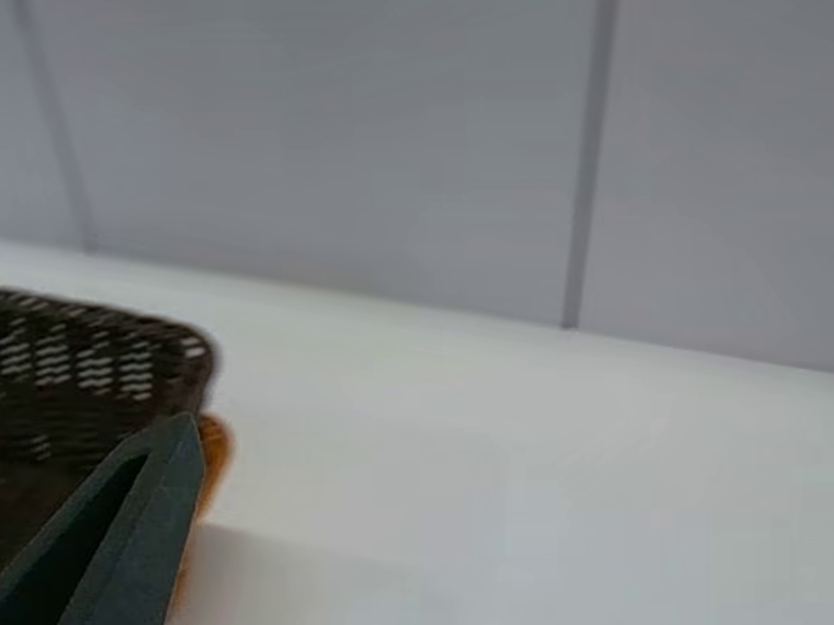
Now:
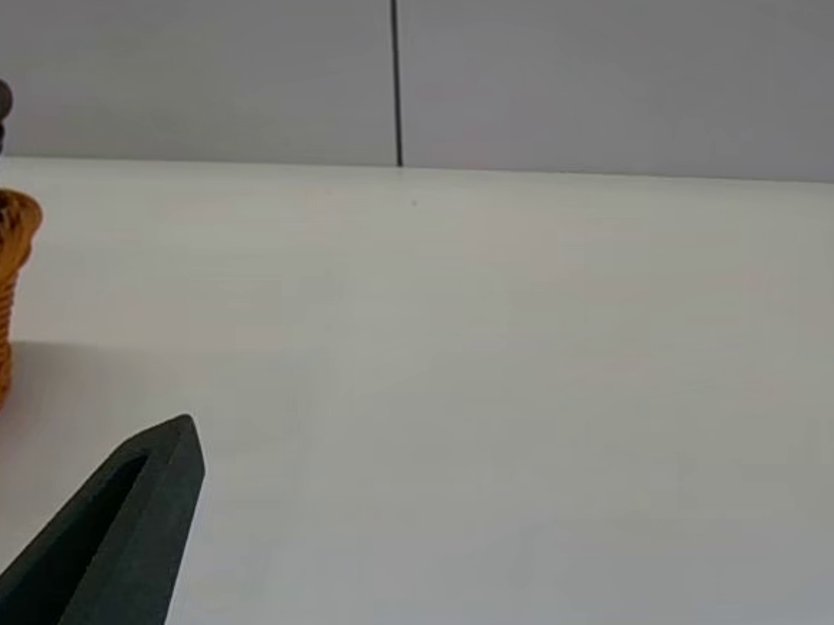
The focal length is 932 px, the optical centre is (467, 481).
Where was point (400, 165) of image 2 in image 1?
[574, 328]
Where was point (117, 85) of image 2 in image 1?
[314, 231]
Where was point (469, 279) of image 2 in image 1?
[628, 500]
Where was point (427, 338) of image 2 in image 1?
[581, 576]
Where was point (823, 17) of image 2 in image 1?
out of view
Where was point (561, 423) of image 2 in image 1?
out of view
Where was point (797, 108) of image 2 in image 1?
out of view
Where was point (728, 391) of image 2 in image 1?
out of view
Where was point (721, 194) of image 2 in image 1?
out of view
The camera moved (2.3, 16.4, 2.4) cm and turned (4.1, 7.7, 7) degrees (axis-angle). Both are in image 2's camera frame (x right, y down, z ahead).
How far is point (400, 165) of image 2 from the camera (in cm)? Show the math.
In image 1: (574, 328)
Lens distortion: small
Corrected for the turn = (574, 328) rotated by (-4.1, -7.7, -7) degrees = (433, 392)
Shift in y = 392 - 165 = 227 px
Pixels from centre = 392 - 481 = -89 px
Depth = (focal length * move down - pixels from centre * move ahead) / shift = (932 * 16.4 - (-89) * 2.4) / 227 = (15284.8 - (-213.6)) / 227 = 15498.4 / 227 = 68.3 cm
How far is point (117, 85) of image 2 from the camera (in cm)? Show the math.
In image 1: (314, 231)
Lens distortion: small
Corrected for the turn = (314, 231) rotated by (-4.1, -7.7, -7) degrees = (159, 322)
Shift in y = 322 - 85 = 237 px
Pixels from centre = 322 - 481 = -159 px
Depth = (focal length * move down - pixels from centre * move ahead) / shift = (932 * 16.4 - (-159) * 2.4) / 237 = (15284.8 - (-381.6)) / 237 = 15666.4 / 237 = 66.1 cm
